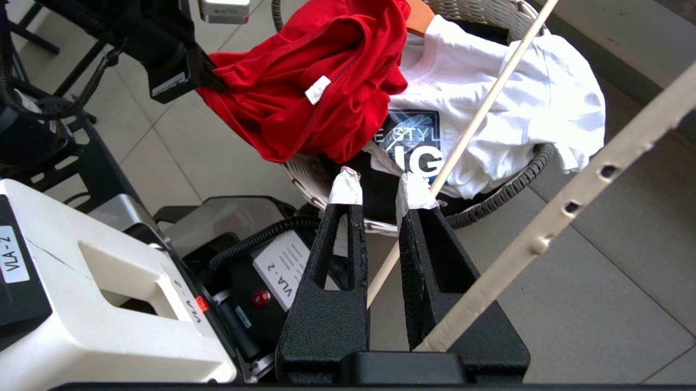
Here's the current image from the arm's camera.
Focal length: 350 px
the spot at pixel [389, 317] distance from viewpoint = 0.733 m
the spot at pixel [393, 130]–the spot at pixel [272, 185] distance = 0.526 m
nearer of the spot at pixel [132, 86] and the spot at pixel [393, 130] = the spot at pixel [393, 130]
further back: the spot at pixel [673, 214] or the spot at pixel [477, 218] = the spot at pixel [673, 214]
